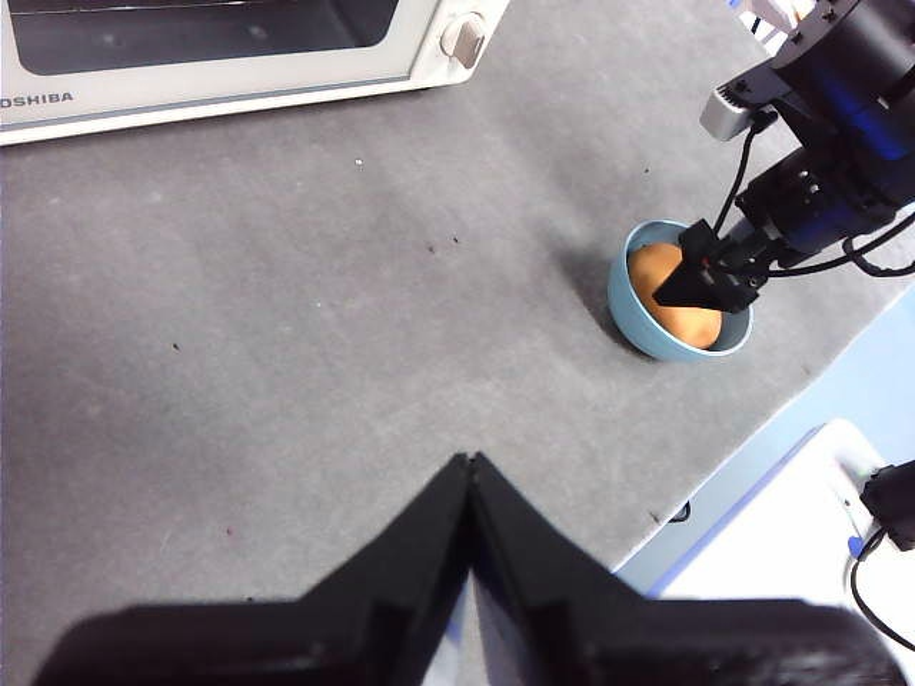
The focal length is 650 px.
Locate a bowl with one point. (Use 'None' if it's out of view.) <638, 322>
